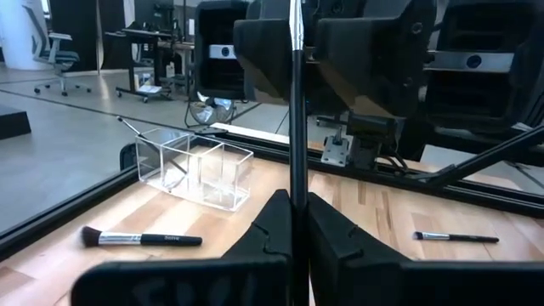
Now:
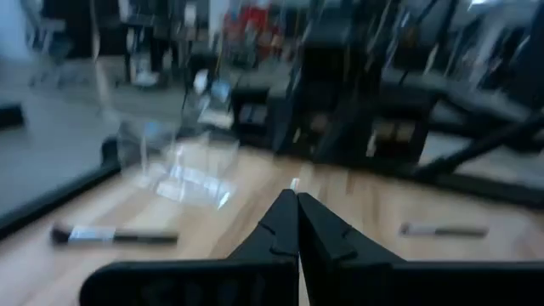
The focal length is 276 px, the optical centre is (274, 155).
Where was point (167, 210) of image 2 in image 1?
[188, 215]
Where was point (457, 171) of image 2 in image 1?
[466, 179]
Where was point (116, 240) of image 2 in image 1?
[142, 243]
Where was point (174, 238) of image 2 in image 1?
[197, 242]
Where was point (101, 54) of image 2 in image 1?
[105, 66]
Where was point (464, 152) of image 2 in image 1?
[472, 161]
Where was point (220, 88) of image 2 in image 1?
[222, 100]
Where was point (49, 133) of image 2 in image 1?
[53, 141]
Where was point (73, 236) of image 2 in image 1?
[102, 239]
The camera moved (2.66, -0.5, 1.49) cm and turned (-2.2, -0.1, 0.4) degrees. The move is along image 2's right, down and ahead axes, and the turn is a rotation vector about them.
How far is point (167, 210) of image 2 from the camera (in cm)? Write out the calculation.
Match in image 1: (188, 215)
Lens distortion: small
Corrected for the turn = (188, 215) rotated by (2.2, 0.1, -0.4) degrees = (190, 205)
Parallax in x = 190 − 167 = 23 px
Pixels from centre = 190 − 274 = -84 px
Depth = (focal length × move right − pixels from centre × move ahead) ÷ parallax = (276 × 2.66 − (-84) × 1.49) ÷ 23 = (734.16 − (-125.16)) ÷ 23 = 859.32 ÷ 23 = 37.4 cm
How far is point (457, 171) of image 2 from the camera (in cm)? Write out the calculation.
Match in image 1: (466, 179)
Lens distortion: small
Corrected for the turn = (466, 179) rotated by (2.2, 0.1, -0.4) degrees = (466, 167)
Parallax in x = 466 − 457 = 9 px, too small to triangulate
Depth by eye ≈ 54.4 cm
